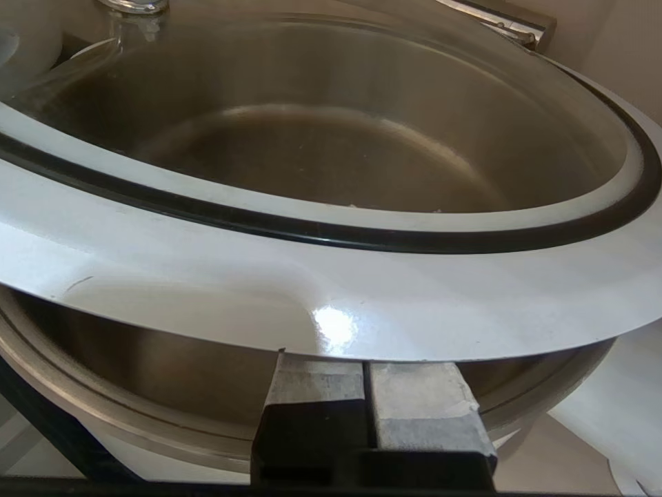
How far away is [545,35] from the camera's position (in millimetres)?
304

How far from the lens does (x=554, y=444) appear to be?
261 millimetres

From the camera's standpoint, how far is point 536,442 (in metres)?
0.26

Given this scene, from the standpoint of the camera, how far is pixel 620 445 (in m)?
0.17

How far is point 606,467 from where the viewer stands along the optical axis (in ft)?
0.84

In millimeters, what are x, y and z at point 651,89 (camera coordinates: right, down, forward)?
(224, -111, 315)

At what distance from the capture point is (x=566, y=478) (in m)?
0.25

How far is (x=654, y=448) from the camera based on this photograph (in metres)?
0.17

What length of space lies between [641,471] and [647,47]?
0.27 meters

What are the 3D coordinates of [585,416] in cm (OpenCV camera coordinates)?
(10.1, 6.7, 17.8)

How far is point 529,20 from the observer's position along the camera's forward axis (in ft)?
1.00

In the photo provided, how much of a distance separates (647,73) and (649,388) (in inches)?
9.56

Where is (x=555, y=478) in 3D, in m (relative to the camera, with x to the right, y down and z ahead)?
(0.125, 0.128, 0.249)

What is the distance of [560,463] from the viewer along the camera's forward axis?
10.01 inches
